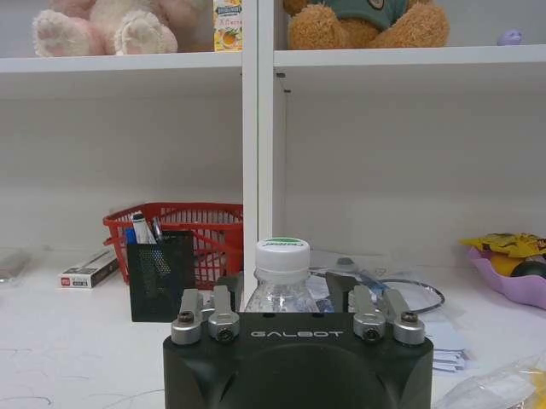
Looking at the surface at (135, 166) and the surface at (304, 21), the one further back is the surface at (135, 166).
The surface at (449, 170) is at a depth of 62.3 cm.
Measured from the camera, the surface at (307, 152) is 64.7 cm away.
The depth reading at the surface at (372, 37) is 47.5 cm.
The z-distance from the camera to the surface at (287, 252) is 18.6 cm.
